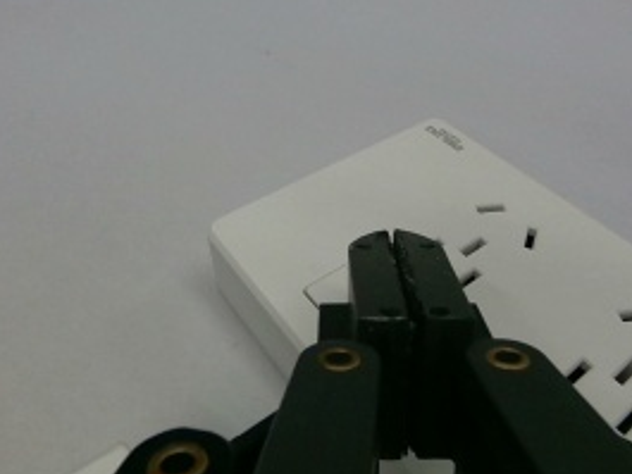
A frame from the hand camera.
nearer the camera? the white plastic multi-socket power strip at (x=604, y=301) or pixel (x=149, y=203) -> The white plastic multi-socket power strip at (x=604, y=301) is closer to the camera.
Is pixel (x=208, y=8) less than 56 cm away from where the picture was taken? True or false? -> True
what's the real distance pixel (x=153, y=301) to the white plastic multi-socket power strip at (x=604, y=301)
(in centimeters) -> 11.8 cm or so.
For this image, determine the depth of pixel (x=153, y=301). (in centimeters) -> It's 15.0 cm away.
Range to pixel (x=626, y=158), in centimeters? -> Pixel (x=626, y=158) sits about 18.9 cm away.
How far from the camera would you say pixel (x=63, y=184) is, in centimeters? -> That's 18.6 cm.
